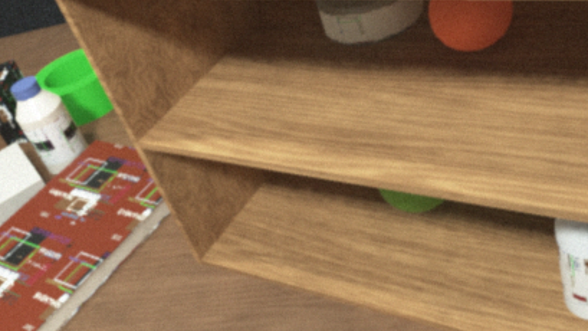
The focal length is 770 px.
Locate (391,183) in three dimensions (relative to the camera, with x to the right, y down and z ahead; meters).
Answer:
(0.062, 0.011, 0.487)

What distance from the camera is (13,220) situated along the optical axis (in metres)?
0.822

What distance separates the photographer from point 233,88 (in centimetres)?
64.0

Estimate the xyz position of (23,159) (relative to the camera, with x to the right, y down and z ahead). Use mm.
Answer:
(-315, -8, 903)

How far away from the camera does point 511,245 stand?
60.1 cm

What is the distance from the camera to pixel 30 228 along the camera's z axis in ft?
2.629

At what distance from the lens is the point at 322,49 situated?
2.119 feet

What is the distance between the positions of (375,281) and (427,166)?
6.20 inches

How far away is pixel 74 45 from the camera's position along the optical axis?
1.193 metres

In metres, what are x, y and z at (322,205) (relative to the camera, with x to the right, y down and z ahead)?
(0.027, 0.036, 0.708)

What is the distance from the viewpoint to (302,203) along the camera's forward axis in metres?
0.718

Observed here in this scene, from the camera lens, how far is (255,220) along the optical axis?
72.0 cm

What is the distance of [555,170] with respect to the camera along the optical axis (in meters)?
0.451
